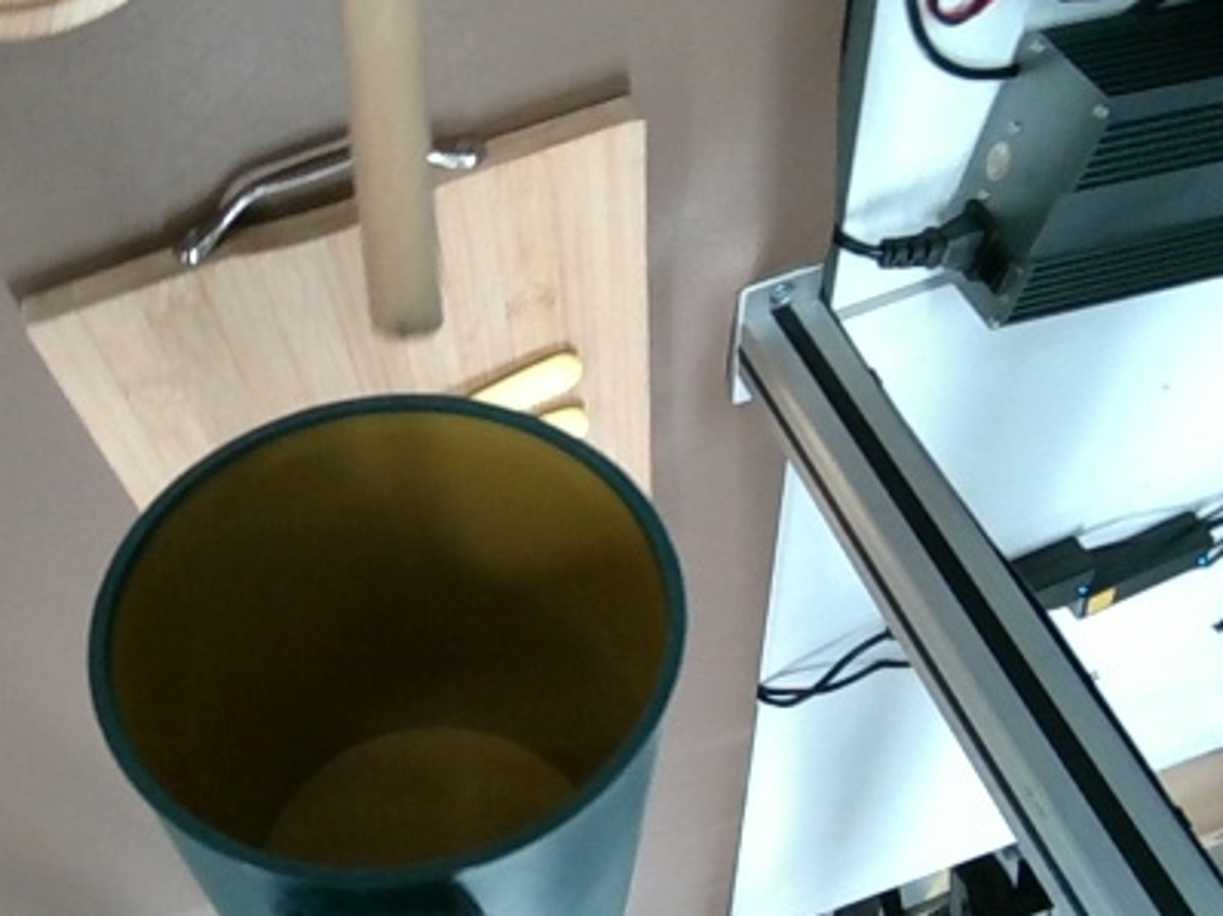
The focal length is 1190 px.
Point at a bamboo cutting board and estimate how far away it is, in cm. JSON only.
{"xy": [173, 356], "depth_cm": 45.7}
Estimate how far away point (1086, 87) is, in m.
0.462
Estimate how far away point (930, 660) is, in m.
0.467
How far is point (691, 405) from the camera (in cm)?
60.5
